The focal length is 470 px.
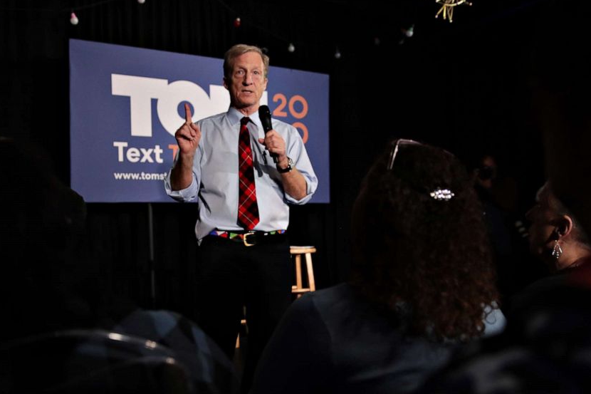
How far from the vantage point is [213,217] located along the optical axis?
2.01 m

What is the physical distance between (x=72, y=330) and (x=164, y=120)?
10.8 ft

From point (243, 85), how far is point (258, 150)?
0.30m

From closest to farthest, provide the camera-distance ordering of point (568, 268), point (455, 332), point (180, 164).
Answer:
point (455, 332), point (568, 268), point (180, 164)

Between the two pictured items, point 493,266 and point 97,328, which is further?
point 493,266

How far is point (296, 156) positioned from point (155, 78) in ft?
6.29

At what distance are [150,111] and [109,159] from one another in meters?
0.49

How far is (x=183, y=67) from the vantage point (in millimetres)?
3753

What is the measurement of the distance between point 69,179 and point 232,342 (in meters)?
2.17

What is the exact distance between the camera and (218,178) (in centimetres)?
207

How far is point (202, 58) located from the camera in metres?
3.84

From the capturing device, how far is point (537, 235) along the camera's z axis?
1573mm

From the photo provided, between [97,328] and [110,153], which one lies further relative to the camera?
[110,153]

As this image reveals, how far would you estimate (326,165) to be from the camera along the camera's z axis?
429cm

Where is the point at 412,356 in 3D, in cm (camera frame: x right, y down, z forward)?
(19, 26, 78)

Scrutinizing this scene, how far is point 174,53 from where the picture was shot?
3.71m

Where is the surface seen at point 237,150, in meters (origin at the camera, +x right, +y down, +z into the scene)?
(-0.26, -0.21, 2.14)

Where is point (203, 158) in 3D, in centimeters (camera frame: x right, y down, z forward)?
(-42, -17, 212)

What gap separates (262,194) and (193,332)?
1458mm

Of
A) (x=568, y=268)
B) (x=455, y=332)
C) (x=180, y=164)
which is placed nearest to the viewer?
(x=455, y=332)

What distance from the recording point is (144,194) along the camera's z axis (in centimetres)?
356

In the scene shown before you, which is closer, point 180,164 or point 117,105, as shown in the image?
point 180,164

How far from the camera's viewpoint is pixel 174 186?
6.60ft
